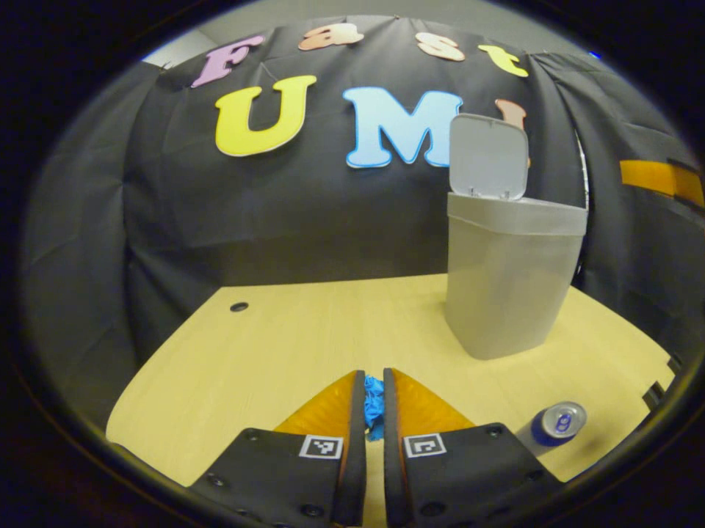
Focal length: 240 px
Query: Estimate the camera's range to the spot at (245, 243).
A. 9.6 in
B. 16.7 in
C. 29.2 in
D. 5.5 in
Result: C
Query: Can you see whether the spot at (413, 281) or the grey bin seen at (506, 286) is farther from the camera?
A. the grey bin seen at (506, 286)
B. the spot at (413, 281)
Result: B
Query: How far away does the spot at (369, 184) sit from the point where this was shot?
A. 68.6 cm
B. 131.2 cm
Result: A
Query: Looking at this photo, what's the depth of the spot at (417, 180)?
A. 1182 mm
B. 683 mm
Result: B
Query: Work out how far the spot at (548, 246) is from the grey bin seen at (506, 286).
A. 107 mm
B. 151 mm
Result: A
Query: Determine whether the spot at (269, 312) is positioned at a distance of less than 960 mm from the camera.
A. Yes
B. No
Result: A
